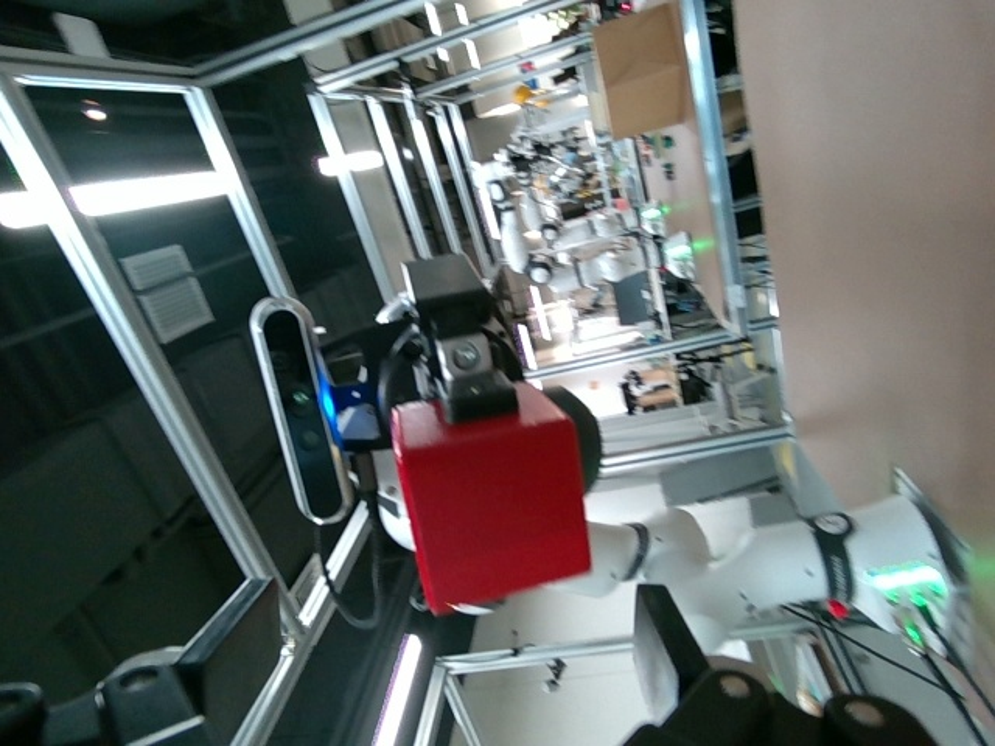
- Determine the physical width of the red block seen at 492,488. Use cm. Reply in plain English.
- The red block seen at 492,488 is roughly 5.0 centimetres across.
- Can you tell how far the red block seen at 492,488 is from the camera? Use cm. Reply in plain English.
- The red block seen at 492,488 lies at roughly 17.2 centimetres from the camera.
